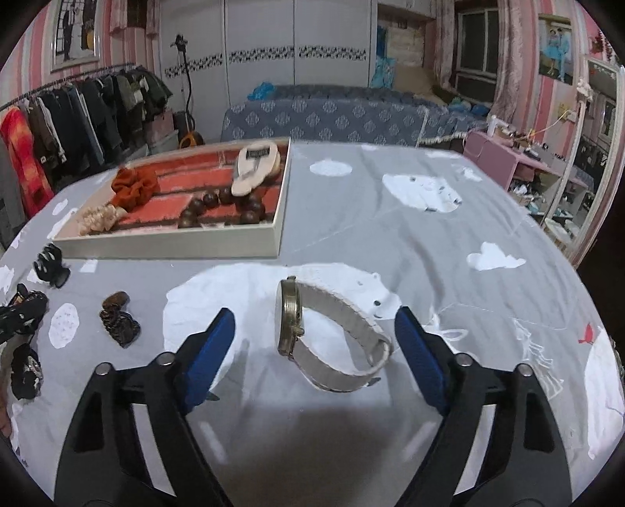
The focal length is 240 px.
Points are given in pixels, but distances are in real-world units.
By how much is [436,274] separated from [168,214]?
299 mm

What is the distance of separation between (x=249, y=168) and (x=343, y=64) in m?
3.309

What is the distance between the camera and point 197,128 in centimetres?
290.5

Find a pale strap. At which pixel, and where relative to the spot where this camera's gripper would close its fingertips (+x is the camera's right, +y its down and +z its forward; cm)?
(327, 373), offset (0.7, 2.6, -2.0)

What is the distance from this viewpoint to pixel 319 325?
0.153 meters

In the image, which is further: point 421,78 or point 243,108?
point 421,78

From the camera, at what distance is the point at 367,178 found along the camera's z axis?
308mm

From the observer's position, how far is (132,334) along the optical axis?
0.438 feet

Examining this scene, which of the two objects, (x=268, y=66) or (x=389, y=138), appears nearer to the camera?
(x=389, y=138)

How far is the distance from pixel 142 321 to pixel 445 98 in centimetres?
349.1

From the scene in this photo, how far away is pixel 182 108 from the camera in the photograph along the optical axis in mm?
2668

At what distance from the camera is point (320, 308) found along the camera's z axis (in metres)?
0.159

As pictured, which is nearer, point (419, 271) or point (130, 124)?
point (419, 271)

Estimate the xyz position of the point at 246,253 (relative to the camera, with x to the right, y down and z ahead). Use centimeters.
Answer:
(-5.6, 0.4, 19.9)

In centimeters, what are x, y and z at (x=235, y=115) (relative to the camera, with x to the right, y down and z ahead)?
(-44.8, -78.3, 121.4)

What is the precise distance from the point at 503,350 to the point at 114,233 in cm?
41.7

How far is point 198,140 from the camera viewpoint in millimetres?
2653

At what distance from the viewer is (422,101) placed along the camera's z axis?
2.205 meters
